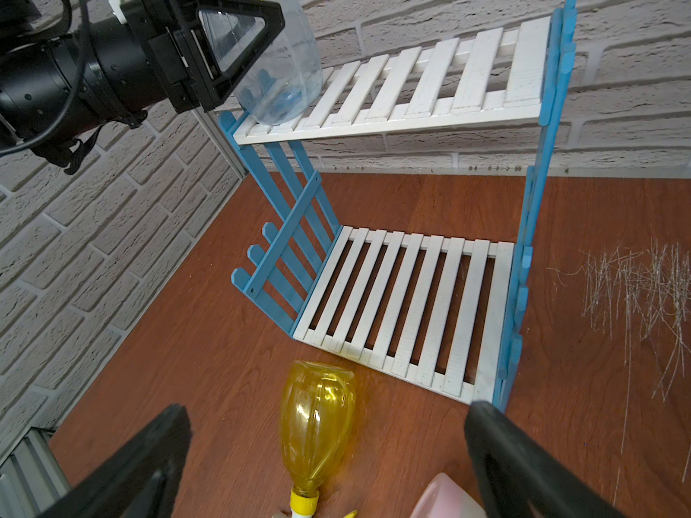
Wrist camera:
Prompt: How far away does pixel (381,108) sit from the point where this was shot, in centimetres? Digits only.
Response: 23.1

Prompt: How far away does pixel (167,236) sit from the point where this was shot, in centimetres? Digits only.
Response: 72.8

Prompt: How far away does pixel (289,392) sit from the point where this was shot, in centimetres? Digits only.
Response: 33.6

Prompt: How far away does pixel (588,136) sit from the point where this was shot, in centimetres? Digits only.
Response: 45.5

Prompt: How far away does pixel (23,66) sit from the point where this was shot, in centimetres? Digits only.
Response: 18.8

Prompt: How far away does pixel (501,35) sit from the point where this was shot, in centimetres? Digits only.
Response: 23.0

